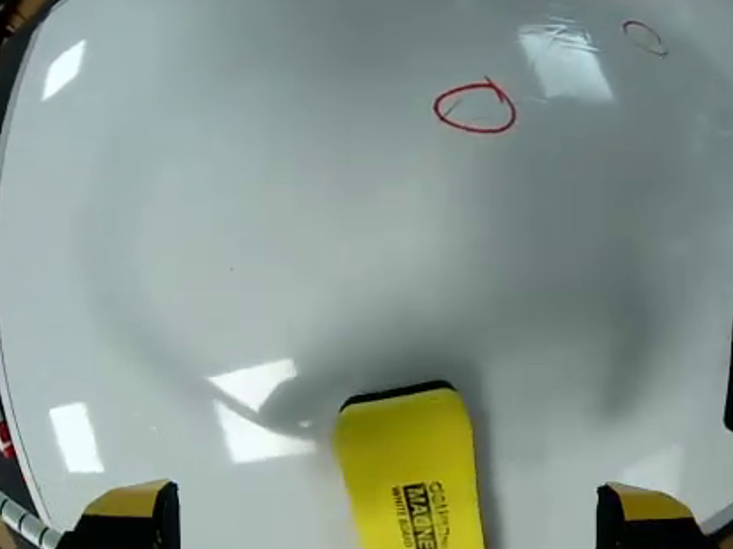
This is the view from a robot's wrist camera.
is the camera less than 3 inches away from the surface at (275,471)
nope

Which of the surface at (133,321) and the surface at (530,507) is at the greater distance from the camera?
the surface at (133,321)

If I'm looking through this camera, how far away is the surface at (243,147), in inches?
6.5 inches

Guess how far the surface at (369,369) is from the lens. (Unit: inches)
5.9 inches

